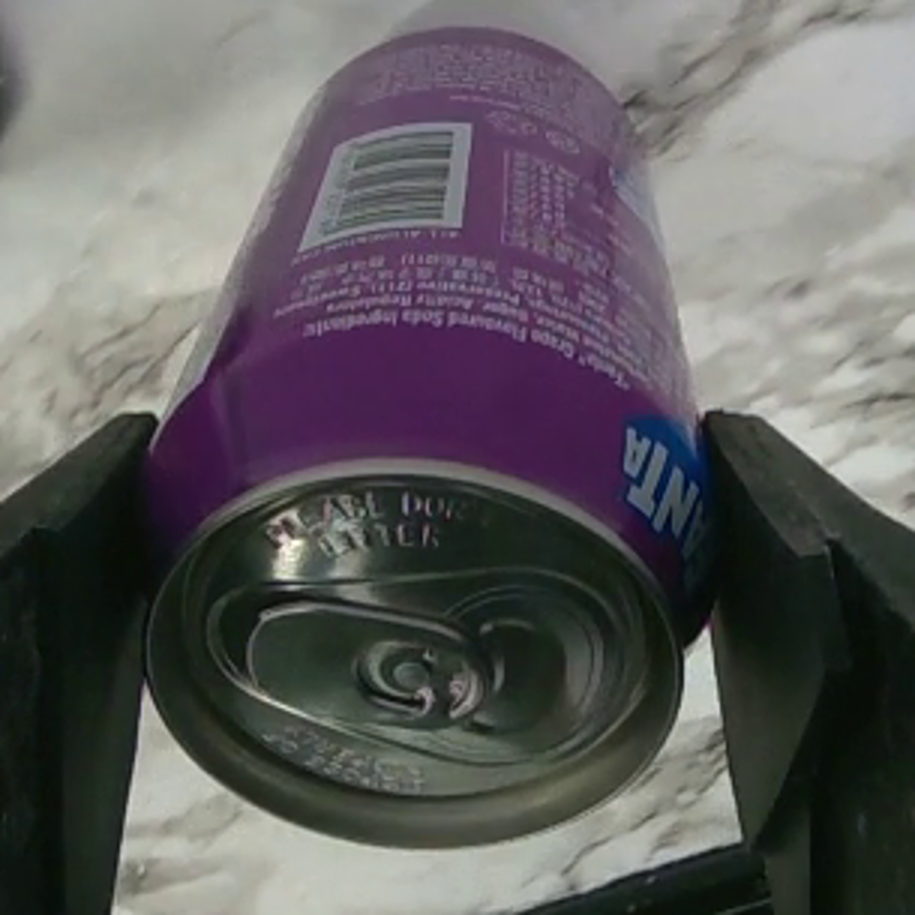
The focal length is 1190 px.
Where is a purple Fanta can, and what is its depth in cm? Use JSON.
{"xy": [430, 475], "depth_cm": 10.5}
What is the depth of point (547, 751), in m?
0.122
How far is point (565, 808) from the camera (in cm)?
12.6
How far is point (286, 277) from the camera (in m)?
0.126
